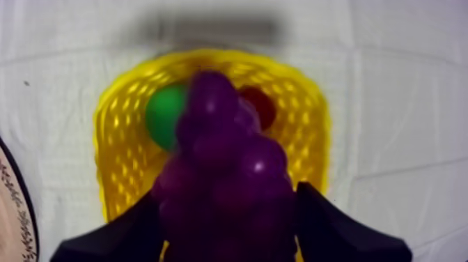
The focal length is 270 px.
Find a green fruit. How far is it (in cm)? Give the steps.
Position in the image: (166, 103)
Edges: (156, 143), (170, 85)
Apparent span = √((170 - 156)² + (143 - 85)²) = 60 px
True span ≈ 5.3 cm
Depth = focal length · true span / apparent span = 270 · 5.3 / 60 = 23.9 cm
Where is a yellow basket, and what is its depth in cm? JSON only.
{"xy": [130, 157], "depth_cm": 22.5}
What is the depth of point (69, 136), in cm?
26.7
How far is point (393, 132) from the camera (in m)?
0.336
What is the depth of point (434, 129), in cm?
35.3
